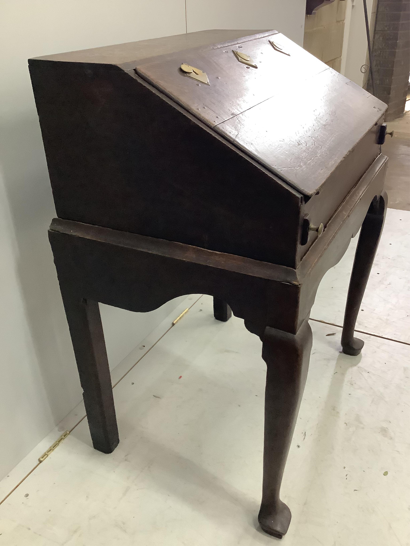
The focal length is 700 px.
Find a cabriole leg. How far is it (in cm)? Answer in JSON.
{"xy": [280, 415], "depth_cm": 143.8}
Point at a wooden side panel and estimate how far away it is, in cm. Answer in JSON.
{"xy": [155, 167], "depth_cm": 134.4}
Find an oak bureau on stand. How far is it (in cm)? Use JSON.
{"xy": [209, 198], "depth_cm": 132.1}
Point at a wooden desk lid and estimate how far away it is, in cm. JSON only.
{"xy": [271, 105], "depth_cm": 145.6}
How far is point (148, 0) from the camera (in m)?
1.92
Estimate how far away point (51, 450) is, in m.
1.84
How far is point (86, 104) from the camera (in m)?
1.35
